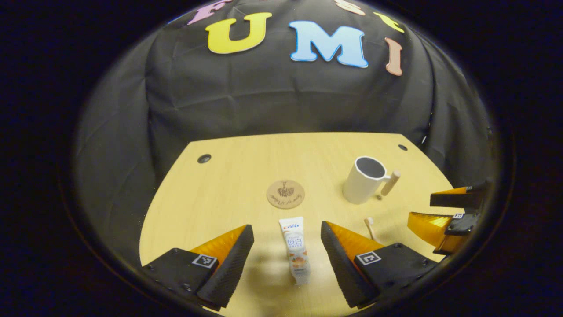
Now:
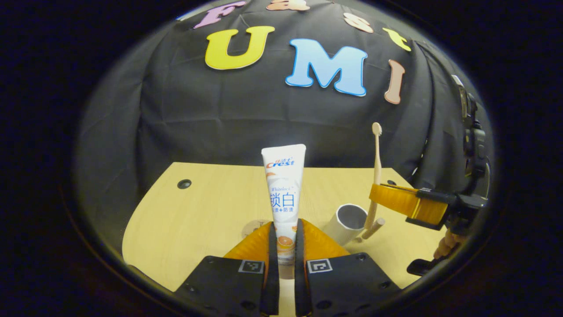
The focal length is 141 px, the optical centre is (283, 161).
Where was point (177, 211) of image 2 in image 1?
[199, 183]
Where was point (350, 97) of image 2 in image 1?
[354, 68]
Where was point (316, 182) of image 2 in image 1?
[332, 145]
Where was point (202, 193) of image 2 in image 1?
[223, 164]
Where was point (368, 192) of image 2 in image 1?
[381, 153]
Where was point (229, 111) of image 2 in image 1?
[240, 88]
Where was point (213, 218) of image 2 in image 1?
[237, 183]
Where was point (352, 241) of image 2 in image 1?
[373, 198]
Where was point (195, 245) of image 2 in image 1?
[221, 212]
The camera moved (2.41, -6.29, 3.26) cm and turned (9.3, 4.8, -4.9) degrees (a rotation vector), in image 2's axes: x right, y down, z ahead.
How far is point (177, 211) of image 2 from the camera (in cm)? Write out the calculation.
In image 1: (199, 183)
Lens distortion: too large to triangulate
Depth by eye ~ 33.1 cm
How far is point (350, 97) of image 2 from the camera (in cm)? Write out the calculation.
In image 1: (354, 68)
Lens distortion: too large to triangulate
Depth by eye ~ 61.3 cm
